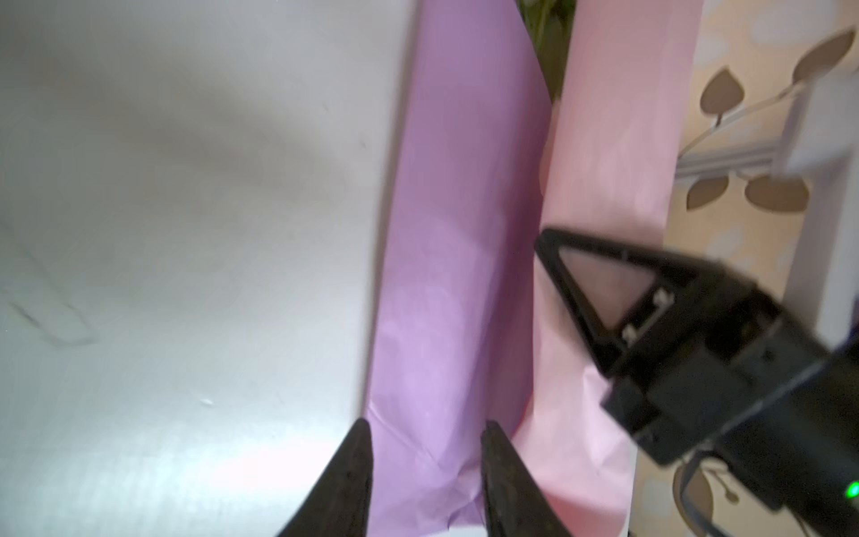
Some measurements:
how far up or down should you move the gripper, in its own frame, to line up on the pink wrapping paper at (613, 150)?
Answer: up by 0.069 m
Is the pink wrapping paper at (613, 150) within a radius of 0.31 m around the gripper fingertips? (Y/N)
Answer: Y
